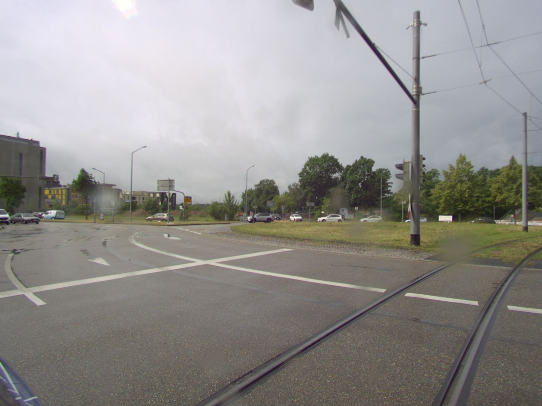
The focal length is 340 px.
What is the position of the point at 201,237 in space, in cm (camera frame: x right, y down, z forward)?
(-445, 211, 2146)

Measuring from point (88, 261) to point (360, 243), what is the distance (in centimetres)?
993

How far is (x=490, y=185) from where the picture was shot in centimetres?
6309

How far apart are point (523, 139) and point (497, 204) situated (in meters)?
45.2

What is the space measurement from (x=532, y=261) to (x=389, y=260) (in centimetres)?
422

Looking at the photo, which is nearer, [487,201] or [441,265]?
[441,265]

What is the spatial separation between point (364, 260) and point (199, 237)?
1344cm

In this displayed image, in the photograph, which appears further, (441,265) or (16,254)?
(16,254)

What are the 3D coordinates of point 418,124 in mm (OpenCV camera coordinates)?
(5479, -2837, 12584)

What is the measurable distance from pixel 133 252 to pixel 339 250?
7.73m

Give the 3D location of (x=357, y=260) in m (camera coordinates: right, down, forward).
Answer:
(2.64, 1.70, 10.32)

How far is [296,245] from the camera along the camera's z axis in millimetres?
14569

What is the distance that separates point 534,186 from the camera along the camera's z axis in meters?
59.0

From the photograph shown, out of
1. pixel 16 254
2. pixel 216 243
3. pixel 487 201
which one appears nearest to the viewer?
pixel 16 254

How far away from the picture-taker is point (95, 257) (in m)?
11.1

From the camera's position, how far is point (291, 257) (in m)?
11.1

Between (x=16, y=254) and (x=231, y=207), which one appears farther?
(x=231, y=207)

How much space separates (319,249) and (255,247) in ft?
8.91

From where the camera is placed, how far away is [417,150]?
493 inches

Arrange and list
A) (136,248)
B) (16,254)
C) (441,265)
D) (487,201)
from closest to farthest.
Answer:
1. (441,265)
2. (16,254)
3. (136,248)
4. (487,201)

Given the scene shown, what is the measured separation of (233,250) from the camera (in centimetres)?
1296

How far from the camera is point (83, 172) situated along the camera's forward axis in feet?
233

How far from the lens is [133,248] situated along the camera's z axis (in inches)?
552
